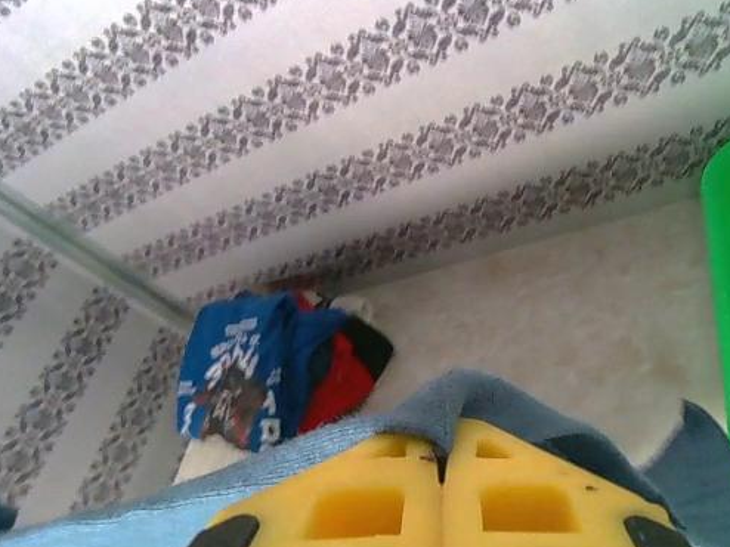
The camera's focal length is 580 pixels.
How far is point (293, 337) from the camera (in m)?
0.753
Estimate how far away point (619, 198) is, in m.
0.726
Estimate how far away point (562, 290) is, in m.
0.727
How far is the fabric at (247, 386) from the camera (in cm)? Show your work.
True size ~ 20.0 cm
Edge pixels: (229, 441), (278, 294)
Apparent size = sqrt((278 - 229)**2 + (441 - 294)**2) = 155 px
Depth = focal length * true size / apparent size = 580 * 20.0 / 155 = 74.8 cm
